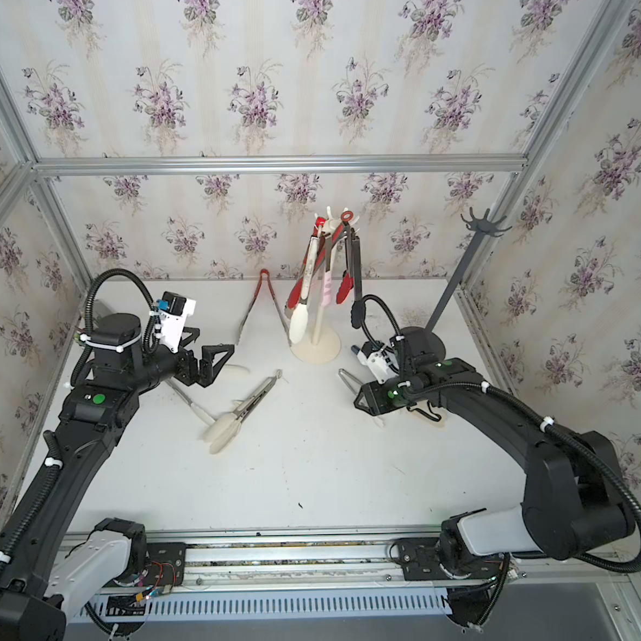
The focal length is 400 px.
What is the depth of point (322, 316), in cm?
97.9
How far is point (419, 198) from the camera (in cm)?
108.1
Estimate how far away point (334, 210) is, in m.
1.113
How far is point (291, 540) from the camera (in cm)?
78.7
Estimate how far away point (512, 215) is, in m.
1.065
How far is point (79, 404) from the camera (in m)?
0.519
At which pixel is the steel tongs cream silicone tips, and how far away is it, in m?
(222, 431), 0.881 m
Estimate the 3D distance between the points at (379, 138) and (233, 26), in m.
0.406
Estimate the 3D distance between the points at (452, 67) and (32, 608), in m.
1.124
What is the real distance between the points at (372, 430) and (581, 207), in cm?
66.0
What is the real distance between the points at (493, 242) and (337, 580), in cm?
96.5
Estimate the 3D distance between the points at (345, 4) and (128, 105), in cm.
49.3
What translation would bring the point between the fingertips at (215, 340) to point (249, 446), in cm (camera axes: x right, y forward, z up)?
5.4, 17.2, -25.2
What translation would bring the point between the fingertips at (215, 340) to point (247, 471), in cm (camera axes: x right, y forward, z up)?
5.1, 13.2, -29.2
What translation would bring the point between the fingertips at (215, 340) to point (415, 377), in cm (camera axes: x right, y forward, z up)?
34.0, -7.0, -5.8
